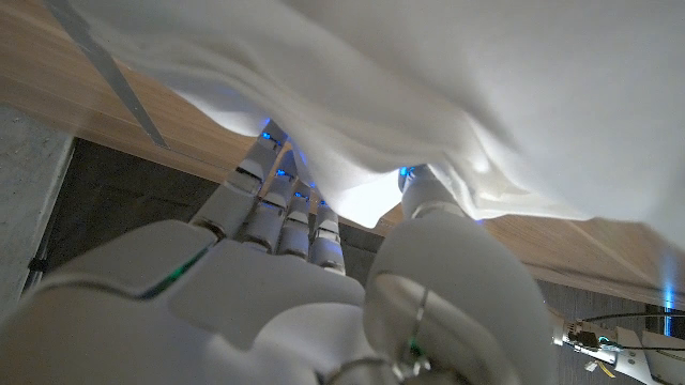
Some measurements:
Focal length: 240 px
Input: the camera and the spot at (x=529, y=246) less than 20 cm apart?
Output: No
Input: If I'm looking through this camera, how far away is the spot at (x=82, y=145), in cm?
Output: 58.2 cm
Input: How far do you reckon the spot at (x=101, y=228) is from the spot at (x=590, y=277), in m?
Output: 1.189 m
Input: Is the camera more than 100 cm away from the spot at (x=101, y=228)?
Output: No
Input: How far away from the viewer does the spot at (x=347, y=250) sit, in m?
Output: 0.935 m
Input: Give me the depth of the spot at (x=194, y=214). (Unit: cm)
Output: 69.4 cm
